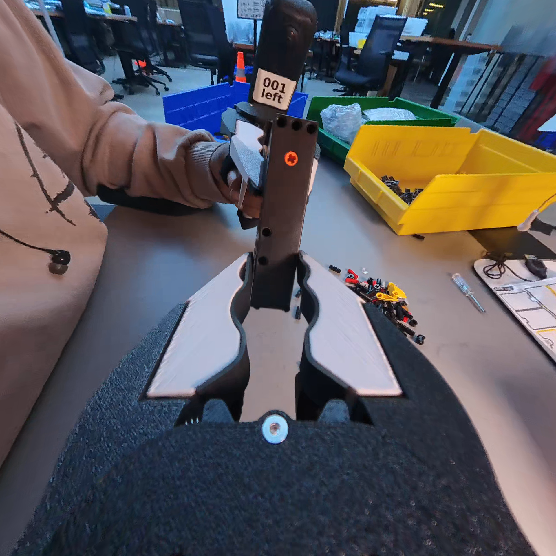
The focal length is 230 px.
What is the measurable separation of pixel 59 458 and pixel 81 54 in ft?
12.864

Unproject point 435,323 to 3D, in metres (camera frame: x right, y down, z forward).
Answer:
(0.175, 0.051, 0.259)

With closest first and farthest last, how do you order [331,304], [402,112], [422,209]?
[331,304] < [422,209] < [402,112]

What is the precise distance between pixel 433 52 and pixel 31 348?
4.131 m

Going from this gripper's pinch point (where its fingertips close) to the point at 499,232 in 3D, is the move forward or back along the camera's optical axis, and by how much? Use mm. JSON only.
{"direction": "forward", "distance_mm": 251}

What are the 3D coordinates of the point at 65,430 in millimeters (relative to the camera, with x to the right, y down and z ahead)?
(-153, 110, 168)

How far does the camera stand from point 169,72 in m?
4.498

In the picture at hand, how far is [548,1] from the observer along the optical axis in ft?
10.328

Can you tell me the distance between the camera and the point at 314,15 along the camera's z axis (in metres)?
0.191

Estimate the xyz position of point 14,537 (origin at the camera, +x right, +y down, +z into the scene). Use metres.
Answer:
(-0.150, 0.148, 0.132)

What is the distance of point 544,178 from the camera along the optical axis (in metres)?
0.329

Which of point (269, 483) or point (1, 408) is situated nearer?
point (269, 483)

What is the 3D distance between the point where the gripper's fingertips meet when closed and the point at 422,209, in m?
0.283

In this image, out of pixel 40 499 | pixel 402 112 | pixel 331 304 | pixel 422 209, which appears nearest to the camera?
pixel 331 304

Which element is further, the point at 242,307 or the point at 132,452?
the point at 242,307

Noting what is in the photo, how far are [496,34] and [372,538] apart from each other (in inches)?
254.82

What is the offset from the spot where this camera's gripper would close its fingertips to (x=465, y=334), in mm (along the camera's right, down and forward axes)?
(203, 76, 100)

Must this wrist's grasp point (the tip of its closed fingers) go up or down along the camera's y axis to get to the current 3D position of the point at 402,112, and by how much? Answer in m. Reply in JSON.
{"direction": "up", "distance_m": 0.397}

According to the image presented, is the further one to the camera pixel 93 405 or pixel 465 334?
pixel 465 334

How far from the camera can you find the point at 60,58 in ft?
0.892

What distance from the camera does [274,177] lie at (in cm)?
12.5

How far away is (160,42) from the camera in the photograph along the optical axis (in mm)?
4180

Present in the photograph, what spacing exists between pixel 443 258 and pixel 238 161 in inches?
12.69

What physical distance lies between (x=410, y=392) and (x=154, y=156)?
382 mm

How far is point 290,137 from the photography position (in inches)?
4.72

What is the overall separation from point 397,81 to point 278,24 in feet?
13.965

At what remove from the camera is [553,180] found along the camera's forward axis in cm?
33.8
